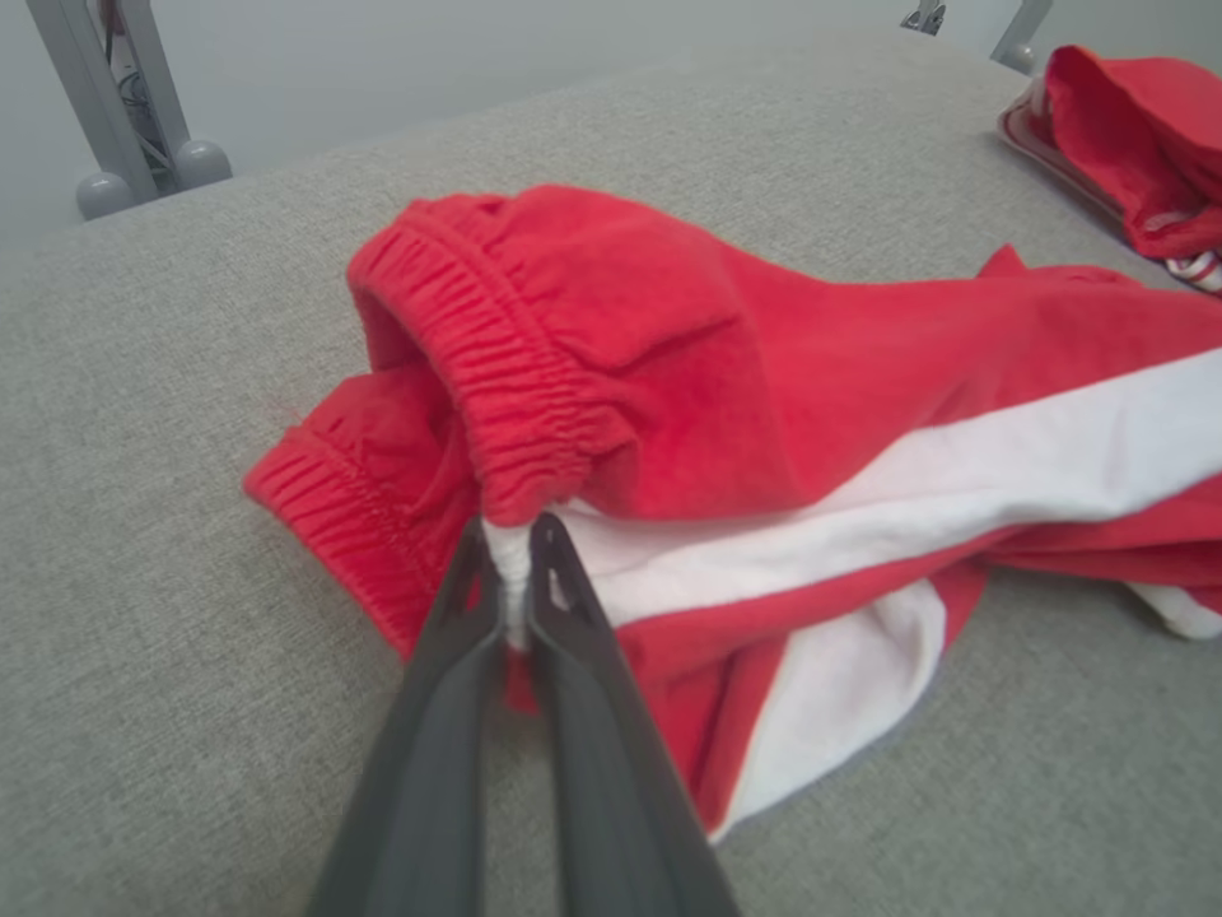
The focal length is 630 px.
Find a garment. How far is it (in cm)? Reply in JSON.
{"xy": [800, 443], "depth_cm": 11.8}
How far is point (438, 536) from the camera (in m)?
0.12
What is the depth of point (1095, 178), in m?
0.27
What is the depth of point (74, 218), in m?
0.47
